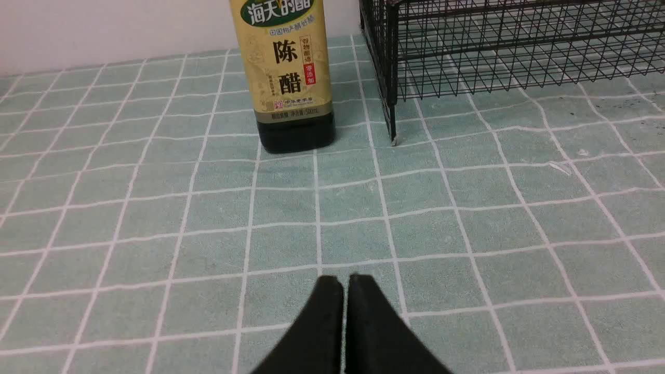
What is the depth value of pixel (455, 294) (centimetres)? Number only.
27.9
What's the depth to pixel (527, 268) (centimetres)? Number only.
29.0
How far is pixel (264, 354) from me, looking through this camera (centimetres)? Number only.
25.8
Where along the depth axis is pixel (430, 160), counting from the camera (centimetres)? Number only.
37.2
What's the camera depth reading for pixel (196, 306) (centimetres)? Number only.
28.4
Pixel (649, 169) is how far from the camera (centimetres)? Number only.
35.0
How long would a straight line from pixel (586, 145) to pixel (649, 169) be (centimetres)? Number only.
4.7
Camera-to-pixel (586, 145) range (centimetres)? Number only.
37.5
